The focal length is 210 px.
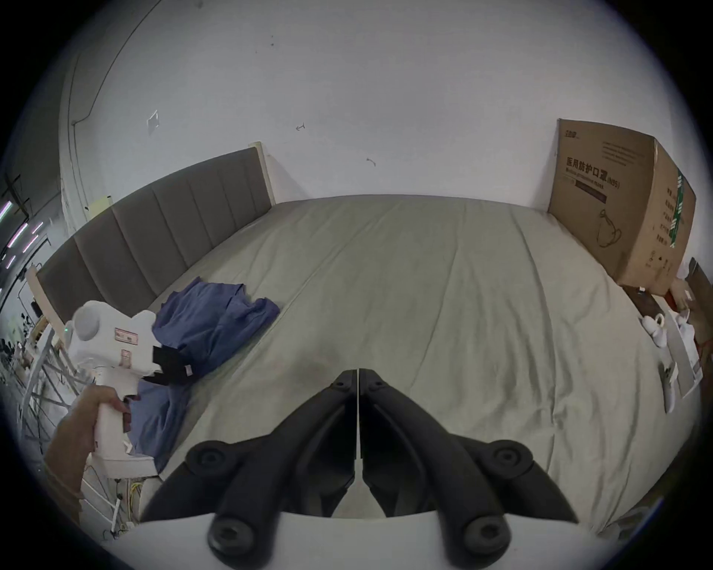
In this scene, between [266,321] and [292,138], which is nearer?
[266,321]

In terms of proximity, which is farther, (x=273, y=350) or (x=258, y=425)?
(x=273, y=350)

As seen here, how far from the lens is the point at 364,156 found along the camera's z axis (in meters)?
0.862

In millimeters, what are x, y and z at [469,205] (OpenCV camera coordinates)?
(464, -330, 751)

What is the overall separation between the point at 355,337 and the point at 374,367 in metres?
0.062

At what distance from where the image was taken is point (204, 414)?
225 millimetres

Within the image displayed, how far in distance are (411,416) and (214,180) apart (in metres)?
0.983

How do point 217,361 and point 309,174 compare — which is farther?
point 309,174

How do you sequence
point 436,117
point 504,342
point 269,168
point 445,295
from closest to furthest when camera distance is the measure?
point 504,342, point 445,295, point 436,117, point 269,168

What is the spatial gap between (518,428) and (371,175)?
40.48 inches

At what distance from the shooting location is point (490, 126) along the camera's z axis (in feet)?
2.007

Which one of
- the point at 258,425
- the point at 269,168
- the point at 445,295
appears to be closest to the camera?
the point at 258,425

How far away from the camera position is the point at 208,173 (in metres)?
0.634

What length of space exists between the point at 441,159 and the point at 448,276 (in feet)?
2.231

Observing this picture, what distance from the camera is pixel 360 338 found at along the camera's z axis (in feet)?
1.052

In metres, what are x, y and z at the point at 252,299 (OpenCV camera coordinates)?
(-0.225, 0.031, 0.424)

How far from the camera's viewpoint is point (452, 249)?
0.493 metres

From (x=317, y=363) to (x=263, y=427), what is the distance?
0.402ft

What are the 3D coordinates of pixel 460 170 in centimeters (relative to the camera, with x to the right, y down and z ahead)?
(46.8, -51.8, 78.4)

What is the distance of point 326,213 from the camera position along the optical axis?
0.803m

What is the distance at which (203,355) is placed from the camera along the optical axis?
29.2 cm

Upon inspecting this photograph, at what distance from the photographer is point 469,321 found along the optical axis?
0.315 metres

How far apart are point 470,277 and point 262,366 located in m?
0.424
